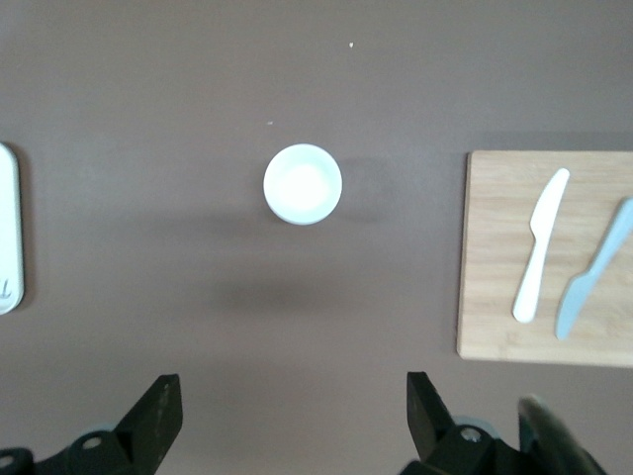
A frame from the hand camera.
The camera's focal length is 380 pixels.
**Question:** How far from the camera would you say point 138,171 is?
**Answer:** Approximately 18.4 in.

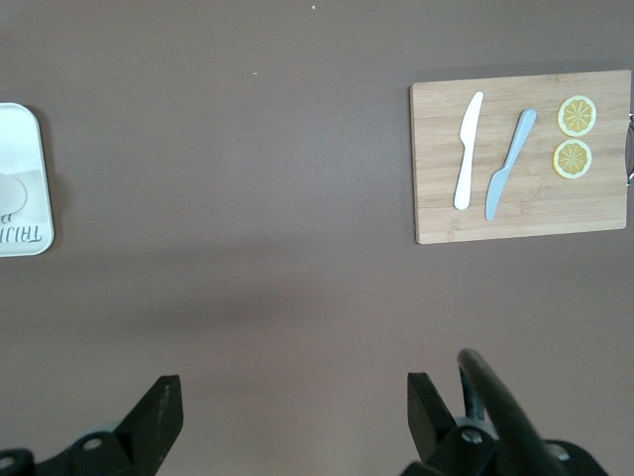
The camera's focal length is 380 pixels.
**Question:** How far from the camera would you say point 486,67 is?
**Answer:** Approximately 22.4 in.

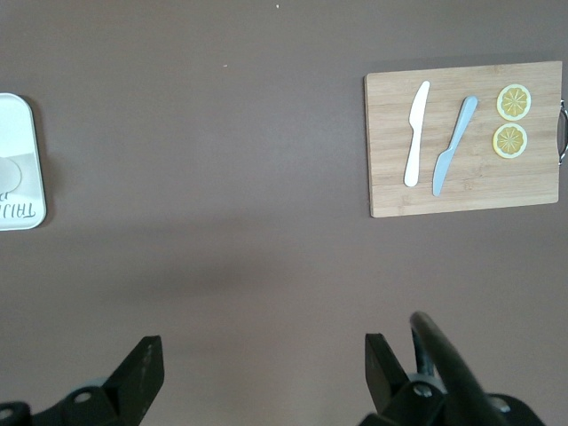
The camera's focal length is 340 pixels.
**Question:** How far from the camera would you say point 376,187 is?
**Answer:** Approximately 22.9 in.

